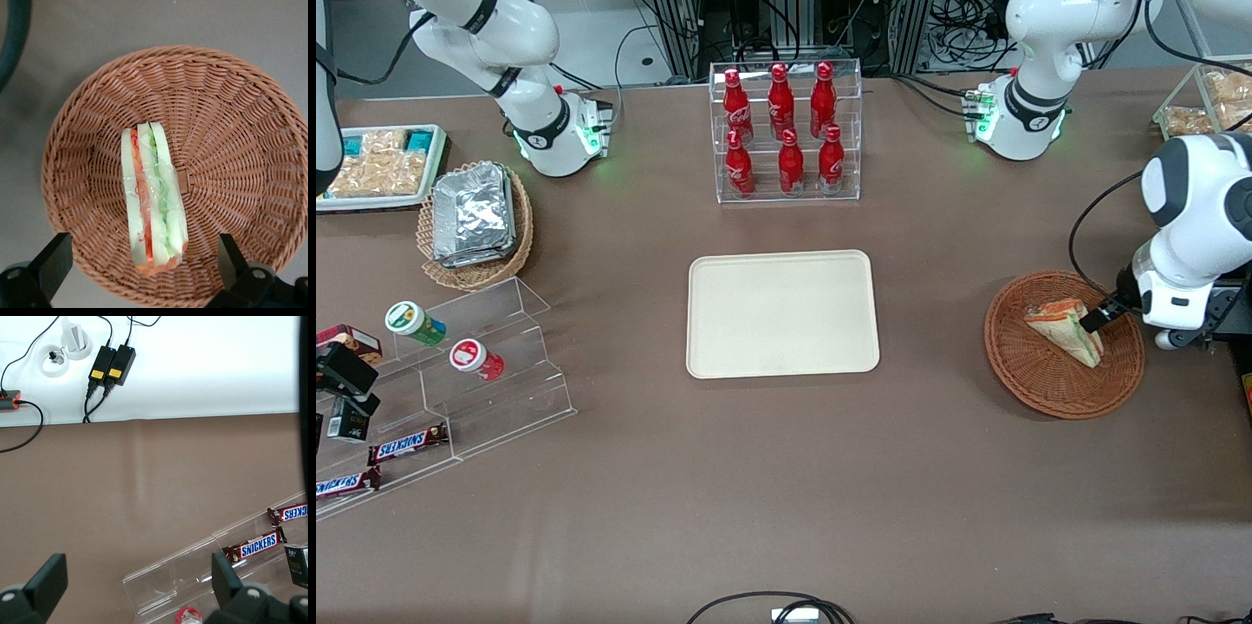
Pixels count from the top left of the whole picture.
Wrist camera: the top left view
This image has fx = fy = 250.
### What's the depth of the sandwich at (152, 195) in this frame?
approximately 0.226 metres

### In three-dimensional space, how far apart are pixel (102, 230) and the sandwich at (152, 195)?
approximately 0.126 metres

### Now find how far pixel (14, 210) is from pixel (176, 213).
approximately 0.247 metres

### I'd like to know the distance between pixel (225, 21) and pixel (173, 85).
approximately 0.095 metres

